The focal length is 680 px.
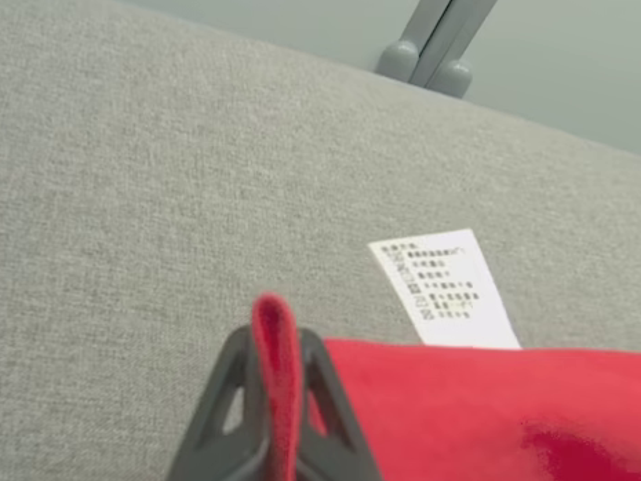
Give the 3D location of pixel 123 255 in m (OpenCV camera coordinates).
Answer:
(-0.061, 0.004, 0.204)

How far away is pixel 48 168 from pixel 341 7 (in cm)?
54.8

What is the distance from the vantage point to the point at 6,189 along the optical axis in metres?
0.205

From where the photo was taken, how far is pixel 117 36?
11.87 inches

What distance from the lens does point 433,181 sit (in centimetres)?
31.0

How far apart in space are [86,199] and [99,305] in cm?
4.4

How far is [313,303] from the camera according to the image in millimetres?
222

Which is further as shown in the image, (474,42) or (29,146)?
(474,42)

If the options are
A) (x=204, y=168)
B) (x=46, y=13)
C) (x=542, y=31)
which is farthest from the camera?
(x=542, y=31)

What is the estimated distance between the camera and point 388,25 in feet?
2.406

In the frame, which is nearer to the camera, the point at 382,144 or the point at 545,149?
the point at 382,144

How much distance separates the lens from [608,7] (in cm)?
74.5

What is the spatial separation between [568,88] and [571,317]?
598 millimetres

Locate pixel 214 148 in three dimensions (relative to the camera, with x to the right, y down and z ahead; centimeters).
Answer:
(-4.1, -3.5, 26.1)

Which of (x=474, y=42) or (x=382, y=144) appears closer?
(x=382, y=144)

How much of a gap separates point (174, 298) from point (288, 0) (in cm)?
56.1

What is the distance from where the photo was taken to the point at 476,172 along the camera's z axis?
1.095ft

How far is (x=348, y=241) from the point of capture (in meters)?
0.252

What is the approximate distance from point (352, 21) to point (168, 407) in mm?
617

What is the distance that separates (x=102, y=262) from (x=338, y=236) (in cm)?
9.0

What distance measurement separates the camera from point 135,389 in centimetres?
17.4

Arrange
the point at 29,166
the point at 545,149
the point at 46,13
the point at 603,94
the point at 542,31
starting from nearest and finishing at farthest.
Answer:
the point at 29,166 → the point at 46,13 → the point at 545,149 → the point at 542,31 → the point at 603,94

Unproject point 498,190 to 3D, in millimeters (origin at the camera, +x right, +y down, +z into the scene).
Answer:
(82, -23, 329)
